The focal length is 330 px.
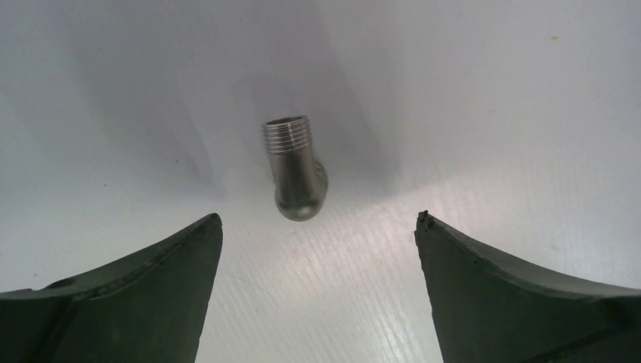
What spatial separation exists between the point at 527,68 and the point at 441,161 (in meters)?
0.057

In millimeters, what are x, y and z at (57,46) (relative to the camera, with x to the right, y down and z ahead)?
(-114, -59, 139)

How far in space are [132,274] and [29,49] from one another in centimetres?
12.6

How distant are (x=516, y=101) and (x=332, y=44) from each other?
9.1 cm

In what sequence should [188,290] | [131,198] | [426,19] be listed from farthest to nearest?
1. [131,198]
2. [426,19]
3. [188,290]

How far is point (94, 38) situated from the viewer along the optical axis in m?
0.138

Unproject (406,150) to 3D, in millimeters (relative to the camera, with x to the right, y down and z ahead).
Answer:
(41, -16, 159)

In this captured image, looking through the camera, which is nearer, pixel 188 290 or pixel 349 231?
pixel 188 290

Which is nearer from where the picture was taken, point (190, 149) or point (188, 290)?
point (188, 290)

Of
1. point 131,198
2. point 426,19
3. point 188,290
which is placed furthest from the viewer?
point 131,198

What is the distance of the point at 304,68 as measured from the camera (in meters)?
0.146

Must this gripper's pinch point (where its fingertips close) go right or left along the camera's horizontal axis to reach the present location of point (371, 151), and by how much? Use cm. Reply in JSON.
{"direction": "right", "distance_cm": 2.6}

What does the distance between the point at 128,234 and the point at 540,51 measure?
0.220 meters

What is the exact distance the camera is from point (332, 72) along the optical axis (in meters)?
0.146

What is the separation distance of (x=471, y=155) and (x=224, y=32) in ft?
0.425

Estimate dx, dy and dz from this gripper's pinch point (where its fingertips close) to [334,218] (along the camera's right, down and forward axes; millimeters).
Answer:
(8, 1, 20)

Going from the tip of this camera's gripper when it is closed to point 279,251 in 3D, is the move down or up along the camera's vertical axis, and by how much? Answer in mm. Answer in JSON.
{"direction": "down", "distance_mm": 19}

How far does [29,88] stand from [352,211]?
159mm

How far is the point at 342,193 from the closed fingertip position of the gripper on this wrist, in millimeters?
23

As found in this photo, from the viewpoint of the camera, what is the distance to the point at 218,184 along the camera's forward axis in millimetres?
161

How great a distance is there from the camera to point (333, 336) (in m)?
0.194

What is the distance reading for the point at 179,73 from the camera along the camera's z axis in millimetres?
144

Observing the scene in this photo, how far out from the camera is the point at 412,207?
6.66 inches

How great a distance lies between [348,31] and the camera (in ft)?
0.463

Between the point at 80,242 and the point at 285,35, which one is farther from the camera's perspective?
the point at 80,242

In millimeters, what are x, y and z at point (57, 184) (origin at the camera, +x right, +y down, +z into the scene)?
(-130, 1, 158)

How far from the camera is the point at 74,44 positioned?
0.139 m
